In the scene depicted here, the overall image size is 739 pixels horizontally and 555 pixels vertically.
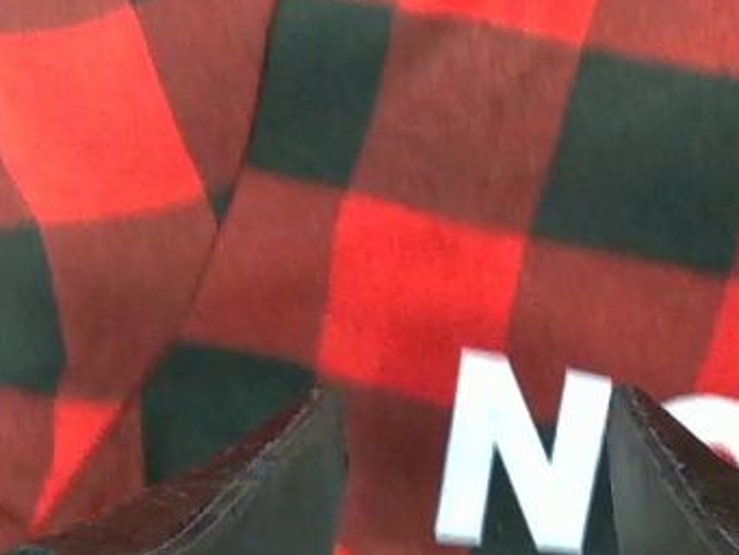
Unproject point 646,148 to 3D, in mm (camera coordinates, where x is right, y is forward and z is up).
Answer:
(51, 153, 24)

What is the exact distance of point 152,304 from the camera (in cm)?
18.5

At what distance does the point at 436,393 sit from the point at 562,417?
2.6cm

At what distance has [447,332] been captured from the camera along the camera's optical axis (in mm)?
168

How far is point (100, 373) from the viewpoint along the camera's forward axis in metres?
0.187

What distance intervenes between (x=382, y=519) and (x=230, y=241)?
6.4 centimetres

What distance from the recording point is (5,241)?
0.193 meters

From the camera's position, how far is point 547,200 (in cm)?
16.0

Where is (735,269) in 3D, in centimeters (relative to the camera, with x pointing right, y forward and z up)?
(6.8, 15.1, 0.2)

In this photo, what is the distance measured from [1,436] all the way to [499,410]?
10.6 cm

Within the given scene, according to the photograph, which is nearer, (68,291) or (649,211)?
(649,211)

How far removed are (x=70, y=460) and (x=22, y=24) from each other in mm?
90

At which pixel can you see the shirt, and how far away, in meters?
[662,155], 0.153 meters

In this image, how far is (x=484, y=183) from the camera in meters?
0.163

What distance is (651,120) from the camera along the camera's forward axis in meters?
0.153

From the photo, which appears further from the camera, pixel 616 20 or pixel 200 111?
pixel 200 111

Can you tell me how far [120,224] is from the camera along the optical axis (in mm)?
185
